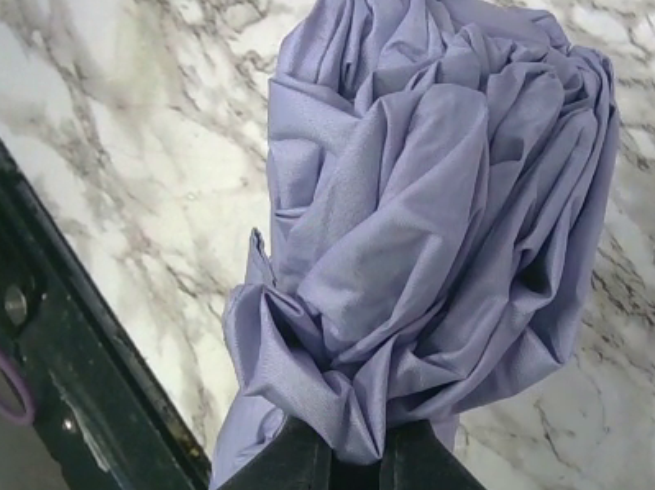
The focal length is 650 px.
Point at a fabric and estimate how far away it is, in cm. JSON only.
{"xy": [445, 128], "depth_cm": 9.8}
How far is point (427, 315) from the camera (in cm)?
10.5
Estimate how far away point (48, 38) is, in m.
0.425
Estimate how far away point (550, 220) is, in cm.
11.0
